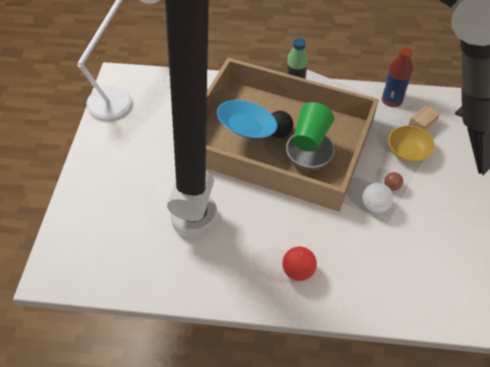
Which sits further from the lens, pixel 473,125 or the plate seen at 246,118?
plate seen at 246,118

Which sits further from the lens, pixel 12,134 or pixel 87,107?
pixel 12,134

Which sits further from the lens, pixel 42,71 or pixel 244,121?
pixel 42,71

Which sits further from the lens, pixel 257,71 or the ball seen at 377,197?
pixel 257,71

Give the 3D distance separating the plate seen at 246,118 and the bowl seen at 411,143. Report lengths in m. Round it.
0.4

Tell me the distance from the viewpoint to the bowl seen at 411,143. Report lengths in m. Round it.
1.4

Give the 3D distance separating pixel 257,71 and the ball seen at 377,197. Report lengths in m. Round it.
0.5

